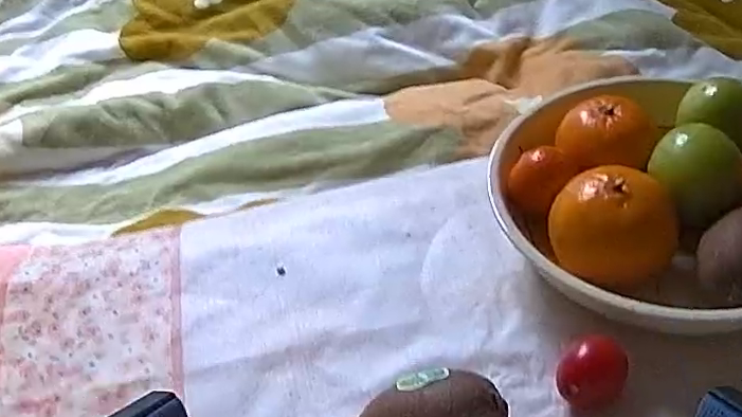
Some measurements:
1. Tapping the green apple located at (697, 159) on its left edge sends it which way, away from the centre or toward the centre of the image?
away from the centre
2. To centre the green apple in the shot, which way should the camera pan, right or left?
right
